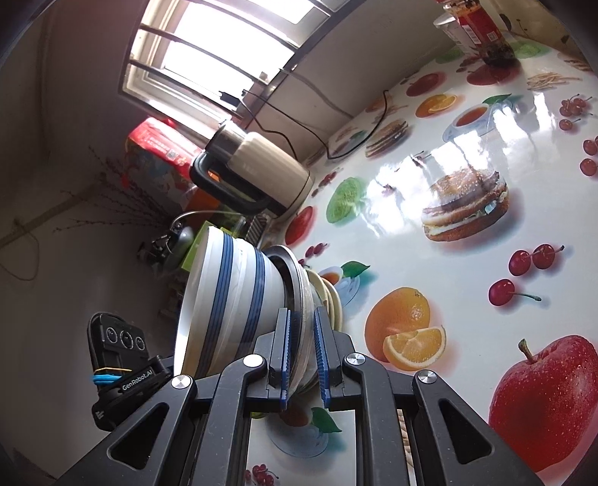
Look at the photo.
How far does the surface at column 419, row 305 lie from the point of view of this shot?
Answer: 16.4 centimeters
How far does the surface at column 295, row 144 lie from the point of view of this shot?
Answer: 64.2 centimeters
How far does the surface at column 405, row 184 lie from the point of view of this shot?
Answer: 25.0 centimeters
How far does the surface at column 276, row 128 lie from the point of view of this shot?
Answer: 61.9 centimeters
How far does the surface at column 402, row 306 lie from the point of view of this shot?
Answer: 17.7 centimeters
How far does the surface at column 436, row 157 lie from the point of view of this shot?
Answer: 22.3 centimeters
